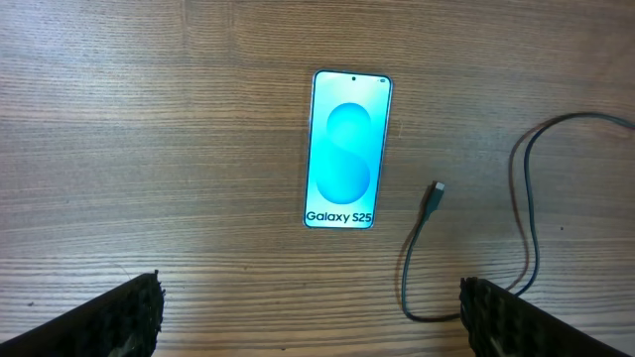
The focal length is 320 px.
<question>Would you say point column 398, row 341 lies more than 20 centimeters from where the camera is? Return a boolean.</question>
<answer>True</answer>
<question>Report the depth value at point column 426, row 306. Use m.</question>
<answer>0.366 meters or so.</answer>
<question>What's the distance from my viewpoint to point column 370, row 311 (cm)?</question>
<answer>35.7 centimeters.</answer>
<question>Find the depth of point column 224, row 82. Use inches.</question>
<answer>Depth: 10.7 inches.</answer>
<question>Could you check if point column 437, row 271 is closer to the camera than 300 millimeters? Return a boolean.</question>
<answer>False</answer>
